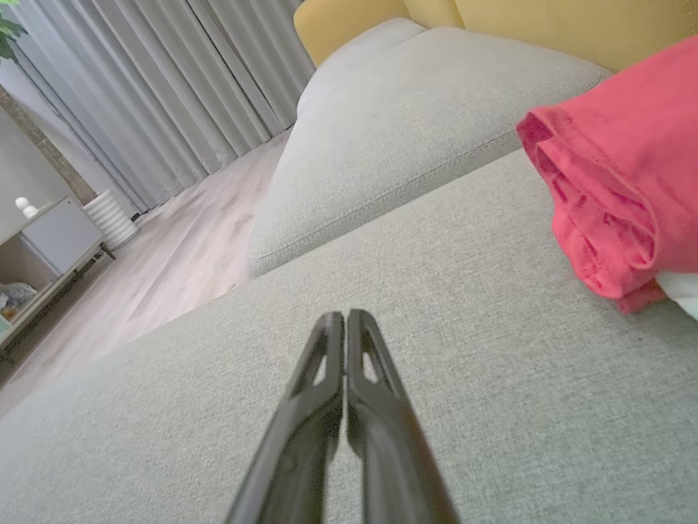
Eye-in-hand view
How far apart are point 32,285 and point 483,230 in real space, point to point? roughly 294.4 centimeters
In this picture, how far from the camera is point 483,230? roughly 29.6 centimeters
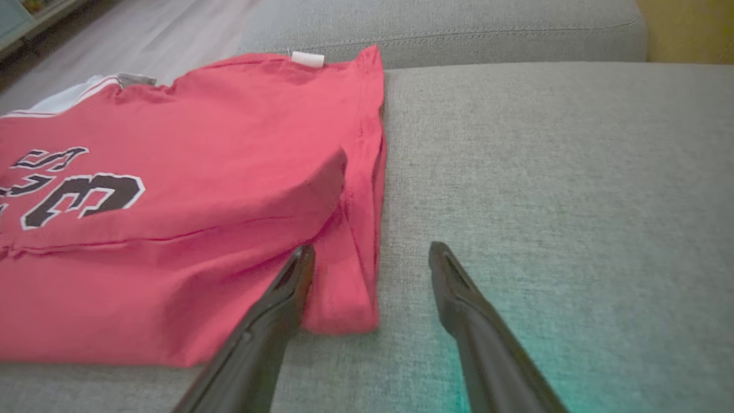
How far apart are point 133,246 and point 335,171 in real space, point to point? roughly 9.3 centimeters
In this picture, how far from the camera is point 310,58? roughly 22.5 centimeters
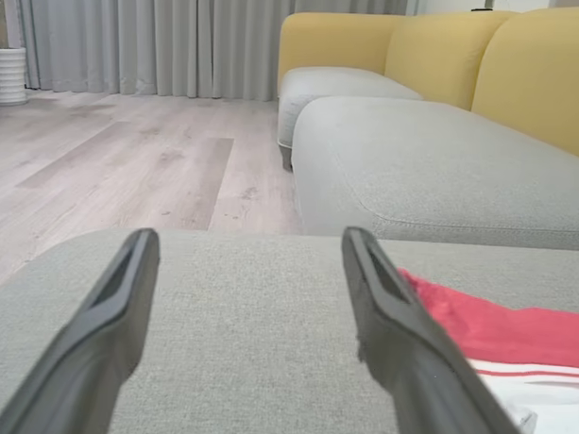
How far apart are point 47,83 and point 3,5 in real space, point to point? roughly 84.5 centimeters
In this picture, how far from the camera is point 3,5? roughly 270.6 centimeters
